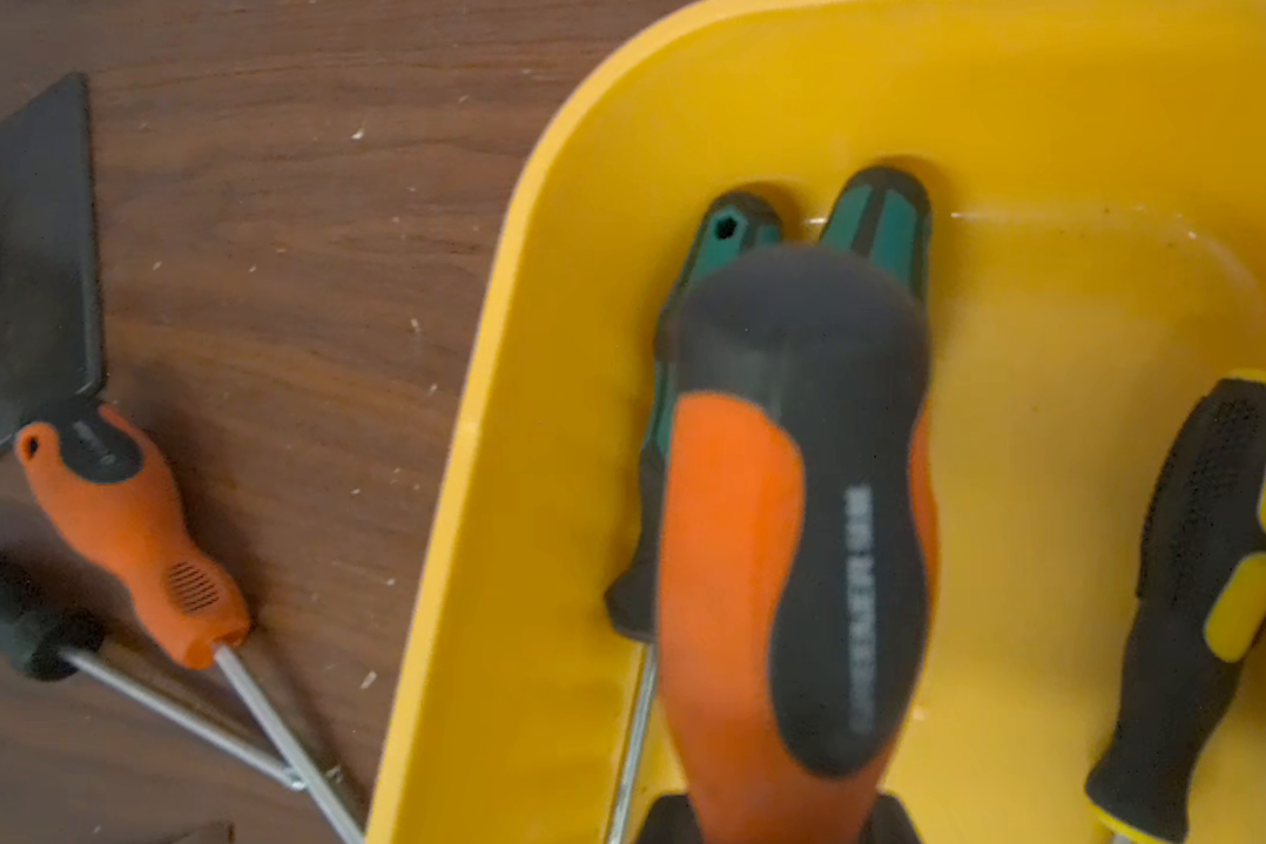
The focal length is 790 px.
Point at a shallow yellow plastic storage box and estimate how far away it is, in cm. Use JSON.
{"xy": [1227, 167], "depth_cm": 15.8}
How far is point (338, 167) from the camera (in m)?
0.282
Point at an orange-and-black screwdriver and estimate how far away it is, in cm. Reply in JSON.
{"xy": [796, 510], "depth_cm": 6.4}
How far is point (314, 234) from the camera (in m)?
0.276
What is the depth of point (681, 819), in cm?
8.3
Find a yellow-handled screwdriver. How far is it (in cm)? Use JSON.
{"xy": [1236, 494], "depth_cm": 14.3}
